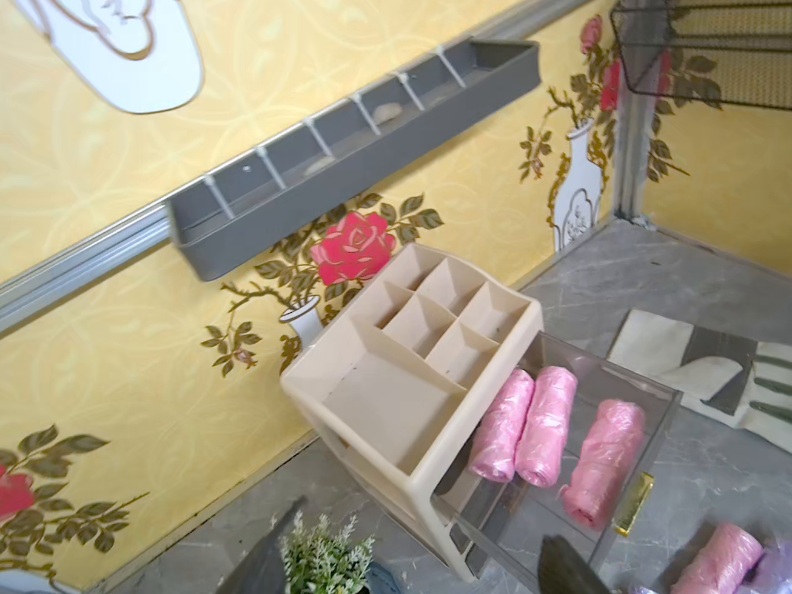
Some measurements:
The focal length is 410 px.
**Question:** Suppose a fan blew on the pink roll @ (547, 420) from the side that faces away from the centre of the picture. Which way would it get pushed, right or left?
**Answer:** left

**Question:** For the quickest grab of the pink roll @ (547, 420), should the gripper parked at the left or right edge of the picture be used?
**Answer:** right

